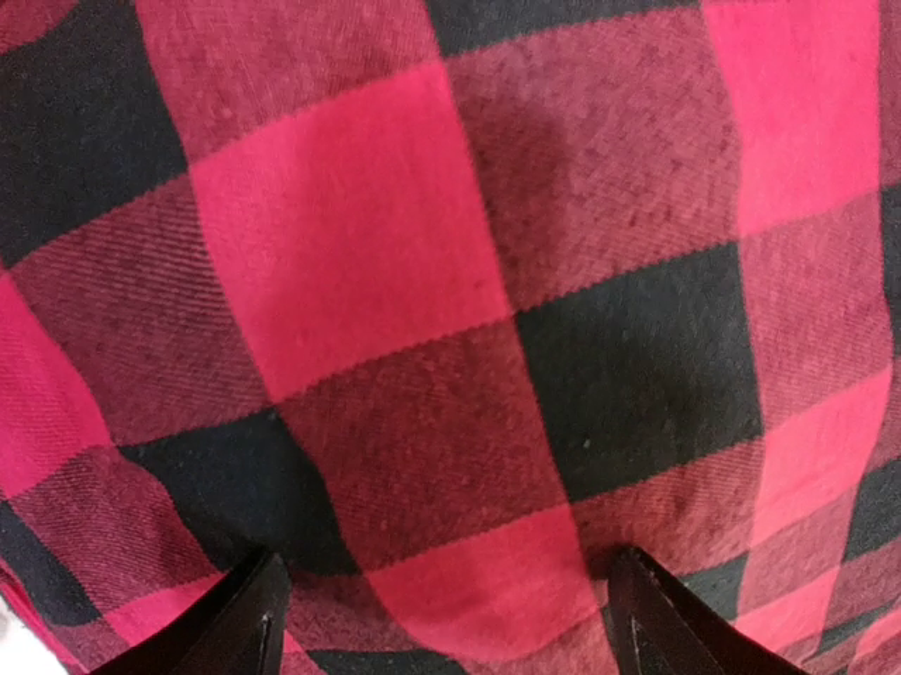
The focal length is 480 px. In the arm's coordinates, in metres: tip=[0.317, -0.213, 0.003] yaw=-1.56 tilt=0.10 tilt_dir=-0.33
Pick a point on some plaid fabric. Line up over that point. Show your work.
Plaid fabric: at (439, 301)
Where the gripper would land: (449, 578)
Gap right in the image ~ -0.001 m
Gap up in the image ~ 0.060 m
Image right, in the arm's axes = (cos(yaw), sin(yaw)) = (cos(-1.56), sin(-1.56)) = (0.011, -1.000)
Image up, in the arm's axes = (-sin(yaw), cos(yaw)) = (1.000, 0.011)
Move = gap right * image right + gap up * image up = -0.001 * (0.011, -1.000) + 0.060 * (1.000, 0.011) = (0.060, 0.002) m
Target = tip + move = (0.317, -0.213) + (0.060, 0.002) = (0.377, -0.211) m
Distance to move = sqrt(0.060**2 + 0.002**2) = 0.060 m
Lined up to begin with (within 0.02 m)? 0.060 >= 0.02, so no
